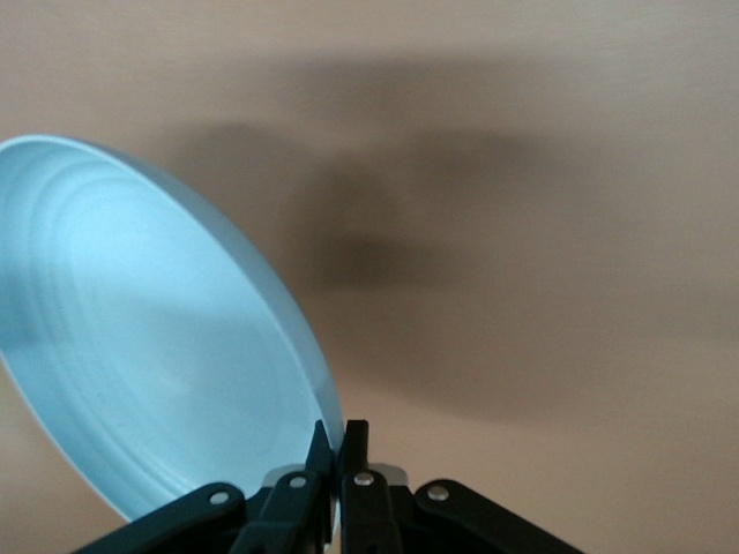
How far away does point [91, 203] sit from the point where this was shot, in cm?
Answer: About 17.3 cm.
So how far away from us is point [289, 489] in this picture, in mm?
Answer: About 113 mm.
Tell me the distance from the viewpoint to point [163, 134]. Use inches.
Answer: About 12.0 in.
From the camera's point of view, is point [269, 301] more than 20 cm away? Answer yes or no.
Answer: No.
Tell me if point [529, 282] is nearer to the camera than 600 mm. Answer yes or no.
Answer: Yes.
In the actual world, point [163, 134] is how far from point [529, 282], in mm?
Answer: About 263 mm.
